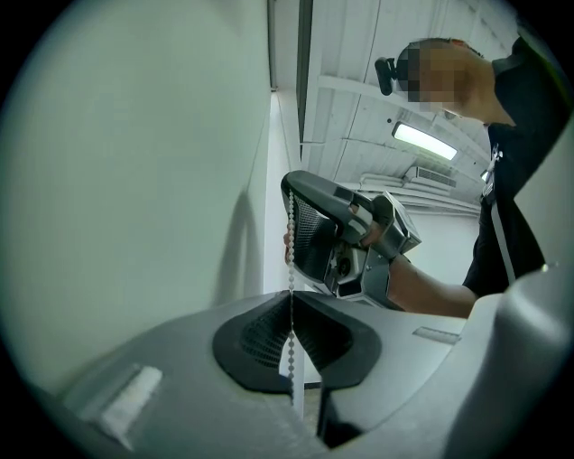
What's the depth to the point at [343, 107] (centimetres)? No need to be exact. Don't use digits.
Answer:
One hundred eleven centimetres.
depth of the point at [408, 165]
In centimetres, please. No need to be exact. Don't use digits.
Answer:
One hundred fifty-six centimetres.
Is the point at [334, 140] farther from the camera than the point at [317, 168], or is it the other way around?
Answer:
The point at [317, 168].
